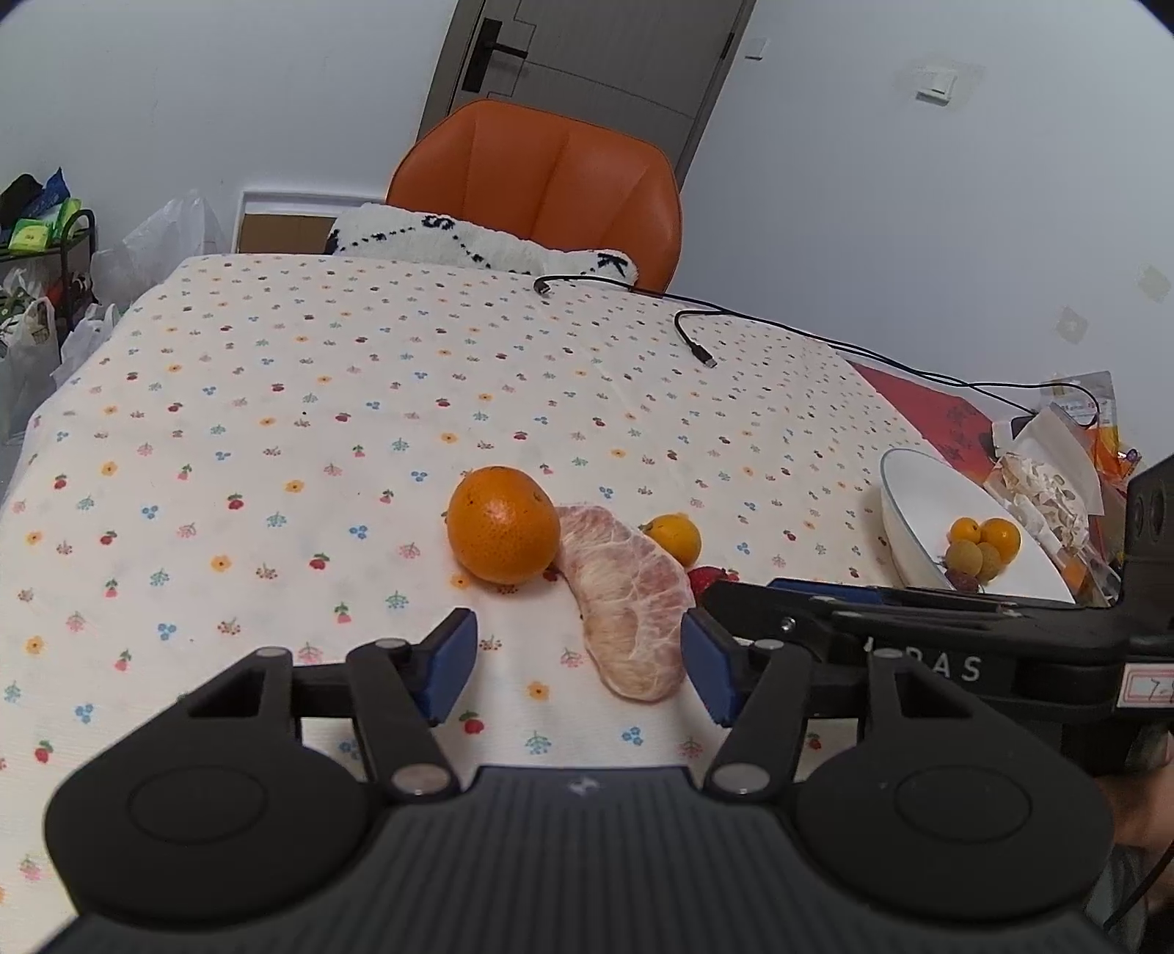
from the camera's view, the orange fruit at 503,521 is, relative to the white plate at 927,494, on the left.
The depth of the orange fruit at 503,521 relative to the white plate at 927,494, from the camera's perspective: closer.
